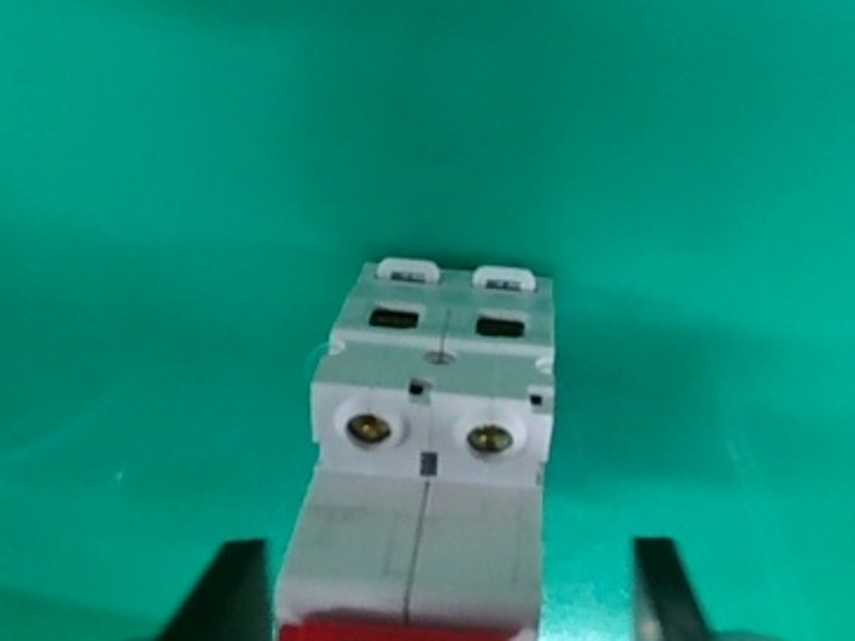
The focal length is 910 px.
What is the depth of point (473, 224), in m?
0.166
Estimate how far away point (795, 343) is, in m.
0.173
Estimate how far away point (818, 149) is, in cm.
15.5
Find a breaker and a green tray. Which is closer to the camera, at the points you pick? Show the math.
Breaker: at (405, 604), depth ≈ 11.9 cm
Green tray: at (802, 17), depth ≈ 14.6 cm
Compare the depths: 11.9 < 14.6
Closer to the camera: breaker
